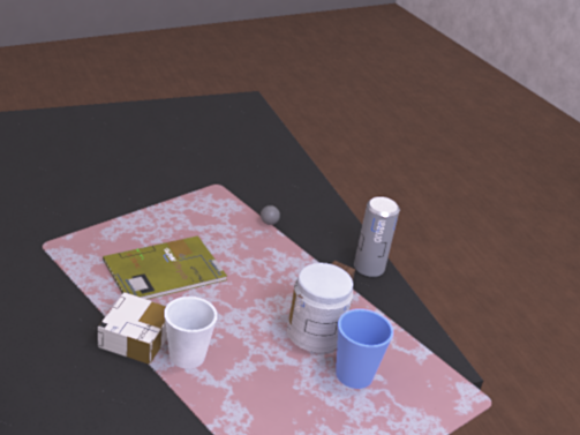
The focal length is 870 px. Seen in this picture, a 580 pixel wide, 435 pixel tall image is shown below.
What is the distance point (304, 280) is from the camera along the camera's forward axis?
1.28 m

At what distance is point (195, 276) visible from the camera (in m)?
1.42

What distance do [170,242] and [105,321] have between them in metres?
0.26

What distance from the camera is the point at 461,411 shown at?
4.157ft

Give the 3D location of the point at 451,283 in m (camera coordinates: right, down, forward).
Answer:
(0.486, 0.199, 2.673)

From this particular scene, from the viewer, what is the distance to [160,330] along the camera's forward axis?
126.1 centimetres

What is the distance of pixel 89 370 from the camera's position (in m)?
1.23

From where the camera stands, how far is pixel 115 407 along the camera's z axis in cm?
118.4

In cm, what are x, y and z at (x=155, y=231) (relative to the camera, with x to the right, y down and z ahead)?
(-23.6, 2.4, 152.1)

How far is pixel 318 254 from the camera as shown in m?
1.53

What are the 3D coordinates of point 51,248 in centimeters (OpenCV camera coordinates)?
(-39.9, 5.2, 144.3)

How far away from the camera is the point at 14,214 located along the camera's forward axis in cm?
151.2

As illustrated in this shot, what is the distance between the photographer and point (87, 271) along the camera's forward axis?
140.7 cm
